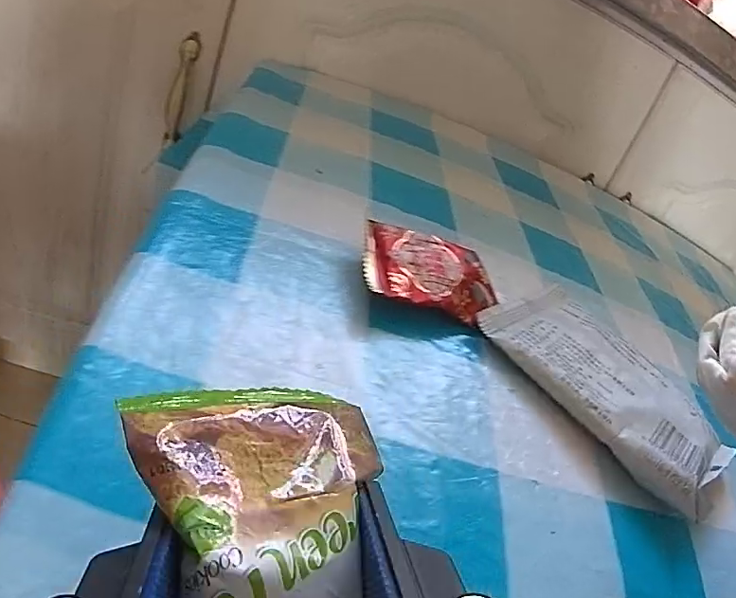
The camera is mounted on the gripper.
(1) Report the depth difference of point (656, 588) with respect to the green cookie wrapper at (257, 523).
a. 0.039 m
b. 0.094 m
c. 0.147 m
d. 0.060 m
Solution: b
(2) Depth to the checked table at (470, 495), please.
a. 0.341 m
b. 0.193 m
c. 0.602 m
d. 0.110 m
Solution: b
(3) What's the extra depth of point (240, 24) beyond point (195, 562)?
a. 0.373 m
b. 0.694 m
Solution: a
(4) How far is it from point (656, 588) over to the checked table at (470, 495)?
a. 0.095 m
b. 0.719 m
c. 0.186 m
d. 0.366 m
Solution: a
